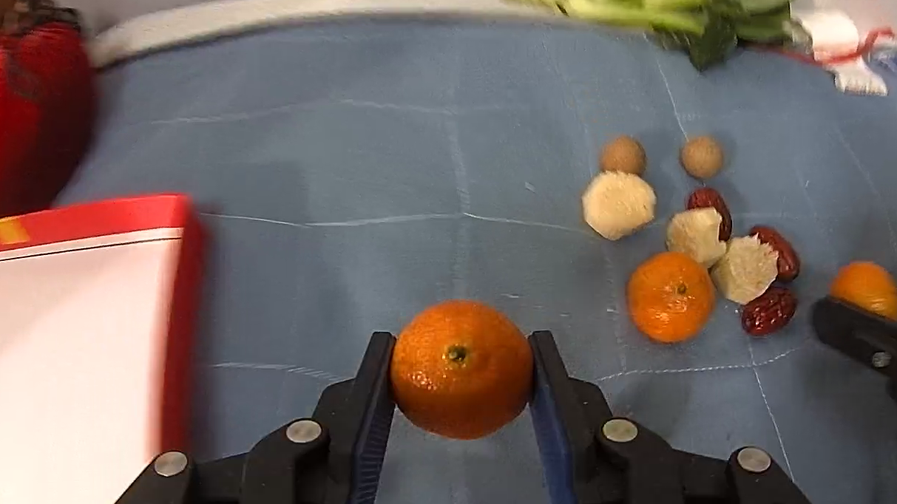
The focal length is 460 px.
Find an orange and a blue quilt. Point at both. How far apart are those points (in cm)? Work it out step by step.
Orange: pixel (460, 371), depth: about 9.7 cm
Blue quilt: pixel (370, 171), depth: about 21.1 cm
Offset in the image plane: about 7.2 cm
Depth offset = 21.1 - 9.7 = 11.4 cm
Total distance = sqrt(offset in the image plane^2 + depth offset^2) = sqrt(7.2^2 + 11.4^2) = 13.5 cm
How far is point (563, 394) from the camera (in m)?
0.090
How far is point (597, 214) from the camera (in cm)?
19.3
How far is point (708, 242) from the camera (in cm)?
17.5
